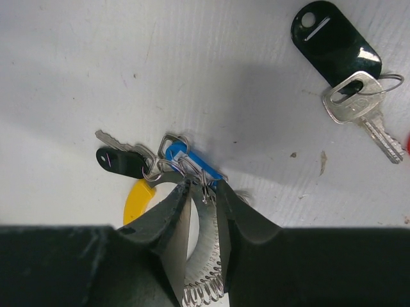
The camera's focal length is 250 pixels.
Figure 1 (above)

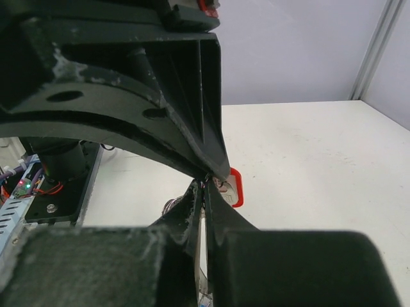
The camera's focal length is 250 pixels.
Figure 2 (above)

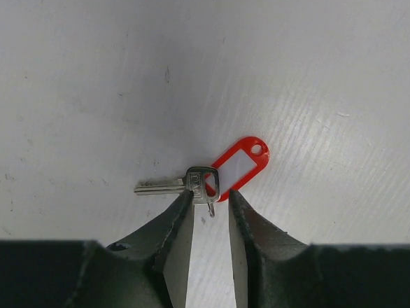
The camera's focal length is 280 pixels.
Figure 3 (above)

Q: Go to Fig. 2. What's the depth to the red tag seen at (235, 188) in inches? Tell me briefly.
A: 6.0 inches or so.
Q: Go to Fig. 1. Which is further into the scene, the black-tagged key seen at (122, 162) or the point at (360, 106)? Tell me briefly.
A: I think the black-tagged key seen at (122, 162).
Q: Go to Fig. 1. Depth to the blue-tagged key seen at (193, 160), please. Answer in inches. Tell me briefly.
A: That's 6.6 inches.
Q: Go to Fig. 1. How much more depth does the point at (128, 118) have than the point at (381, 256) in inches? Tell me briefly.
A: Roughly 5.7 inches.
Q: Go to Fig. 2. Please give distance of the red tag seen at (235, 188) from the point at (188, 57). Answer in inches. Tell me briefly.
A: About 3.2 inches apart.
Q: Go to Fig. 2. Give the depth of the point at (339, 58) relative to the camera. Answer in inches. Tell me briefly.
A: Maybe 27.9 inches.
